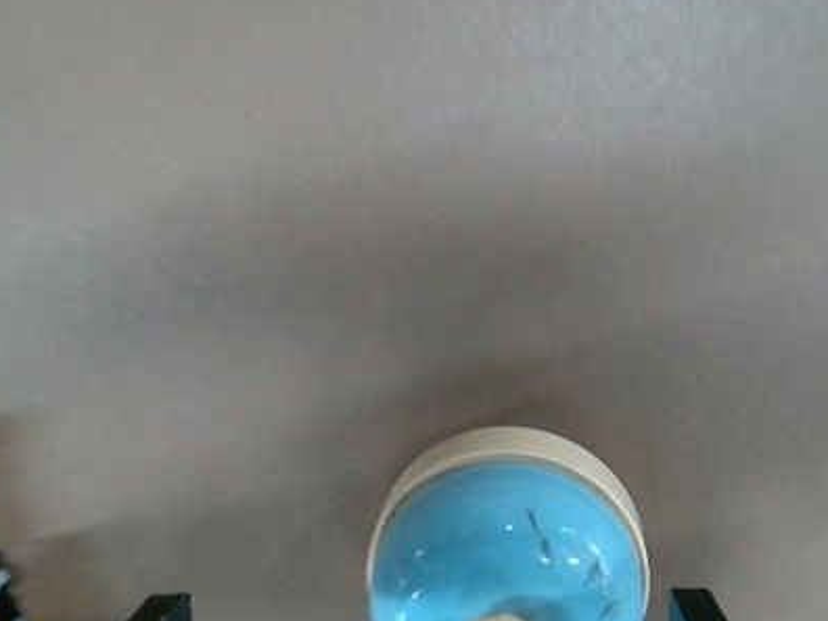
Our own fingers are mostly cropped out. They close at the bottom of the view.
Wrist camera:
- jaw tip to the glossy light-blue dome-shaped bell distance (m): 0.020
